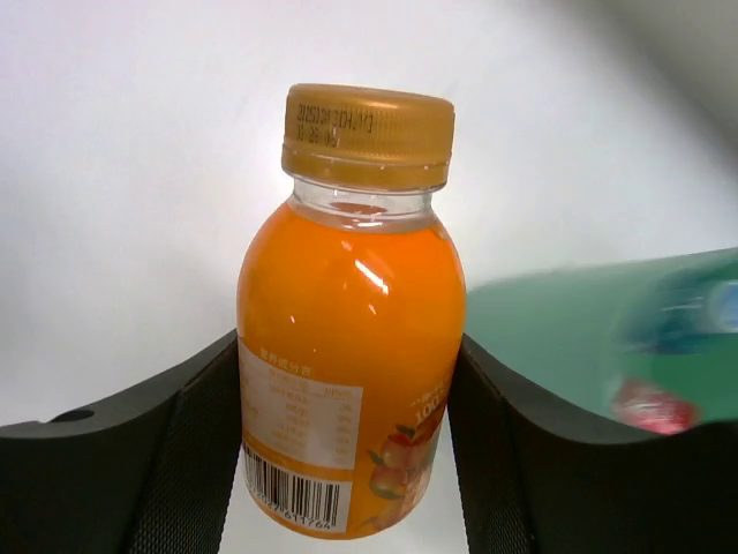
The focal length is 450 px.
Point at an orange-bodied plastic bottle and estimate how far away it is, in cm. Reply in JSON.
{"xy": [352, 289], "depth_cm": 9.3}
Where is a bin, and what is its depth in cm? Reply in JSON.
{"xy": [554, 335], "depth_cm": 23.9}
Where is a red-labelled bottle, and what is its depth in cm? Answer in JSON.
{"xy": [648, 406], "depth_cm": 35.4}
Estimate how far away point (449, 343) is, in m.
0.106
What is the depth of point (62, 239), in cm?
38.3
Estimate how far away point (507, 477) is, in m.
0.080
